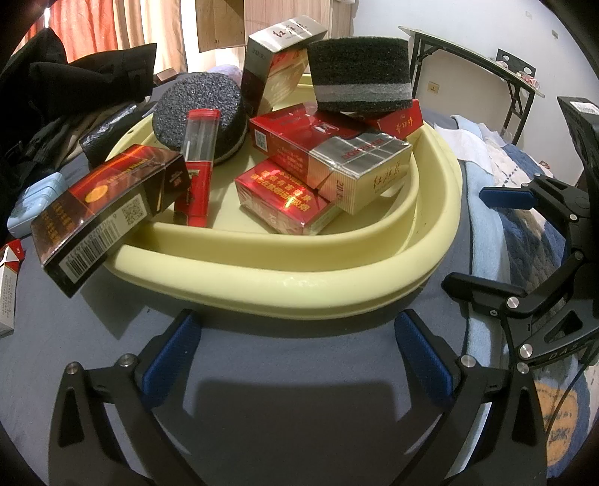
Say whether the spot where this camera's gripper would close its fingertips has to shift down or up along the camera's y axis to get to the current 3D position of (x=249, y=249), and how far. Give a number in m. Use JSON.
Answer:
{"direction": "up", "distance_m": 0.034}

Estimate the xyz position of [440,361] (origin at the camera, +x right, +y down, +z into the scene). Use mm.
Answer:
(54, 43, 67)

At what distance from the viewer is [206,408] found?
0.086 metres

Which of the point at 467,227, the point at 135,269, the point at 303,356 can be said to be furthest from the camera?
the point at 467,227

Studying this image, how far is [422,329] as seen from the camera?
0.088m

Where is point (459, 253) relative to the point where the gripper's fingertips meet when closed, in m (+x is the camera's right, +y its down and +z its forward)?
(0.118, -0.031, 0.007)

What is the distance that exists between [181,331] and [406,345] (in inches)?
4.19

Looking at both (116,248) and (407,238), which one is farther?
(407,238)

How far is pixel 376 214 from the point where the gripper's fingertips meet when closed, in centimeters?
7.7

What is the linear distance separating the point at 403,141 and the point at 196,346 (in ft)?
0.542

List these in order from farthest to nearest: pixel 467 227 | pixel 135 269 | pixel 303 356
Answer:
pixel 467 227
pixel 303 356
pixel 135 269

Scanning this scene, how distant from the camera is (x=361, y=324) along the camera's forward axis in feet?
0.372

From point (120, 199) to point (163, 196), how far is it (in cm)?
2.6

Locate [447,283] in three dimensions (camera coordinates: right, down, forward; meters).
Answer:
(0.093, 0.022, 0.120)

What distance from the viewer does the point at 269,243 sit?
0.093 m

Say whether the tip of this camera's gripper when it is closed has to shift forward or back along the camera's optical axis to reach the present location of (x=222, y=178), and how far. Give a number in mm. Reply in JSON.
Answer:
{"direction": "forward", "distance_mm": 35}

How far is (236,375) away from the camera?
98mm

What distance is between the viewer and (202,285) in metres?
0.079

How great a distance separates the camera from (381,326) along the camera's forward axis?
112 millimetres

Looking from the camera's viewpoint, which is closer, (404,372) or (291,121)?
(404,372)

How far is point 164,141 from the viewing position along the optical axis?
13.0 centimetres

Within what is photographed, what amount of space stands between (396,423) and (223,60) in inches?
103.00

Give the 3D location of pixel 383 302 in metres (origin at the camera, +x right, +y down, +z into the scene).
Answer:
(0.034, 0.021, 0.085)

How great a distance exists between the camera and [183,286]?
79 mm

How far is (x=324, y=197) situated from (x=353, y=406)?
0.110 meters

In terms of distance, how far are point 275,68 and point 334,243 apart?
115mm
